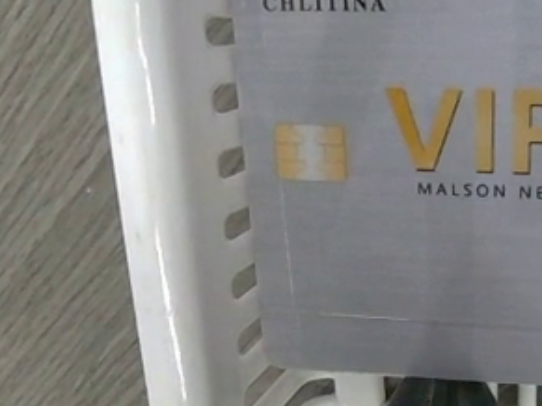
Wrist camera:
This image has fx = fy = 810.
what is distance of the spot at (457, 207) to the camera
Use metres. 0.110 m.
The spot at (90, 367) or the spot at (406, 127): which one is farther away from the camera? The spot at (90, 367).
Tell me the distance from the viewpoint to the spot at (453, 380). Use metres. 0.126 m.
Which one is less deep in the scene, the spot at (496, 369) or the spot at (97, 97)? The spot at (496, 369).
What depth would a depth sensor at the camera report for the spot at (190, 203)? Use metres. 0.123 m.
